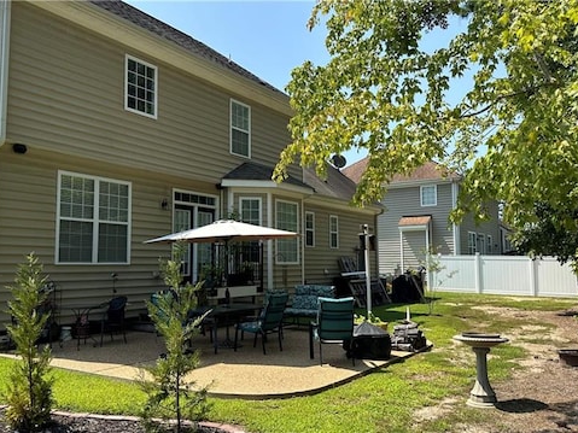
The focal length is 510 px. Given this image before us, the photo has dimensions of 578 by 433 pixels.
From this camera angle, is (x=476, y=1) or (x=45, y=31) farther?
(x=45, y=31)

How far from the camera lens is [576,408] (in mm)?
5836

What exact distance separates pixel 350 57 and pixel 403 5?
2.90ft

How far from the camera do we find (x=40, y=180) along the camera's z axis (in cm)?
933

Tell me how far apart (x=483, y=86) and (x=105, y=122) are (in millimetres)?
7456

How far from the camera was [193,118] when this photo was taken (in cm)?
1252

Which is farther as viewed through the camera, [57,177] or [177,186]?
[177,186]

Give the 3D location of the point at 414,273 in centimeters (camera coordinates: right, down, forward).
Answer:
(399, 181, 1648)

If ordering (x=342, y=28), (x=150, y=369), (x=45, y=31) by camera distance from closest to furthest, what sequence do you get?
(x=150, y=369) → (x=342, y=28) → (x=45, y=31)

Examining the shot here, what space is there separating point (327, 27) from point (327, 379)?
4.78 m

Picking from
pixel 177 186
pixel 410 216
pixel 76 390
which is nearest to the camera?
pixel 76 390

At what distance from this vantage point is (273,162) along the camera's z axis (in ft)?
51.5

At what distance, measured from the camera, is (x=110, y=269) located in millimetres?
10546

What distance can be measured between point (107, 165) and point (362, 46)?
20.0 feet

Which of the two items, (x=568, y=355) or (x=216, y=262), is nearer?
(x=568, y=355)

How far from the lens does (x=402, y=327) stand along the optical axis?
30.5 feet

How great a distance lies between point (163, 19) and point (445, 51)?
11074mm

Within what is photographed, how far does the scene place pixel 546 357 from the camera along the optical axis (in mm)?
8868

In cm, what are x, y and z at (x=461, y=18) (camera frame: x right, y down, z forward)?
(226, -260, 681)

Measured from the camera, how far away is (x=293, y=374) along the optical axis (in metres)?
6.91

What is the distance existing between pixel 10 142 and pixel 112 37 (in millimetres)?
3318

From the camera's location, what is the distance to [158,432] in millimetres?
4184

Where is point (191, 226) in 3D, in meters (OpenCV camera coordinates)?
(-2.45, 0.24, 12.60)
